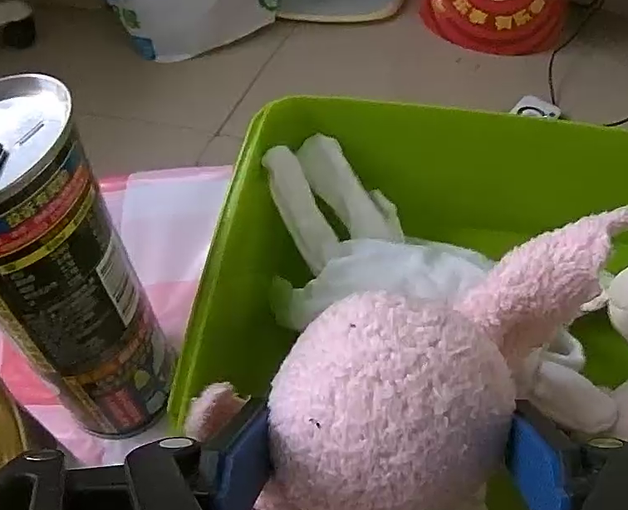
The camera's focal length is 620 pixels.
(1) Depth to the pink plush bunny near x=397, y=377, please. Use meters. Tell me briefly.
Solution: It's roughly 0.125 m from the lens.
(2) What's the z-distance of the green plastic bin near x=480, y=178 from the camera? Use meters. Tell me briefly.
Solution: 0.253 m from the camera.
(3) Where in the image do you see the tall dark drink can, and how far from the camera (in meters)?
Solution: x=40, y=252, 0.152 m
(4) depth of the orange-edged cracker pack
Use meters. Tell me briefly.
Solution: I can't spot any orange-edged cracker pack.
